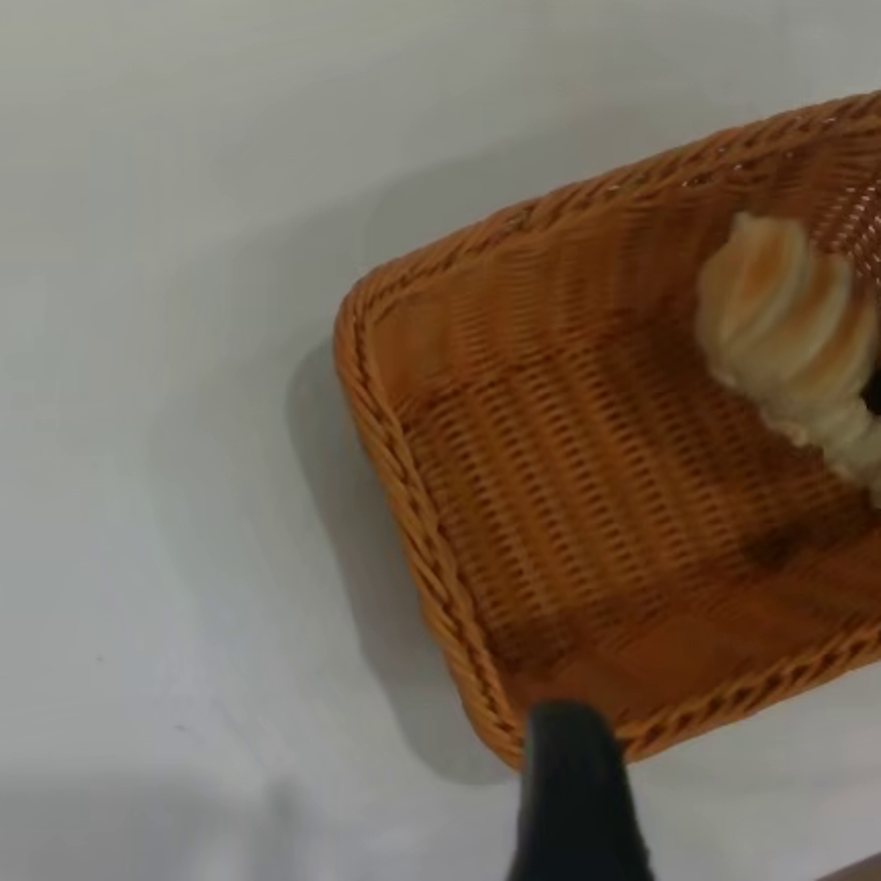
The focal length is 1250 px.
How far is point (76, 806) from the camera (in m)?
0.494
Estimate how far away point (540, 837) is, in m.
0.099
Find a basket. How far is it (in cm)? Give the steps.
Location: (411, 471)
Endpoints: (607, 173), (798, 693)
Apparent size = √((798 − 607)² + (693 − 173)²) = 554 px
Physical size ≈ 21.4 cm
Depth = focal length × physical size / apparent size = 1250 × 21.4 / 554 = 48.3 cm
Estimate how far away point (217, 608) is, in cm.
52.1
